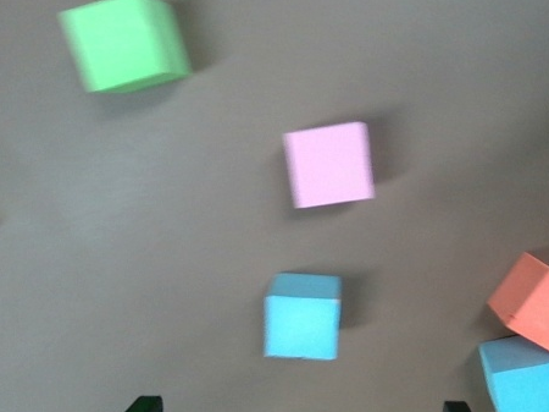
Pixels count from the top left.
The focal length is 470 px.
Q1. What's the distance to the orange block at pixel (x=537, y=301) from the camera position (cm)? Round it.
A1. I'd say 41 centimetres.

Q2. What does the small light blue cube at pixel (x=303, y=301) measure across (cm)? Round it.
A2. About 7 centimetres, judging by the image.

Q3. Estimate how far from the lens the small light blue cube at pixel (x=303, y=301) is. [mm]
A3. The depth is 411 millimetres.

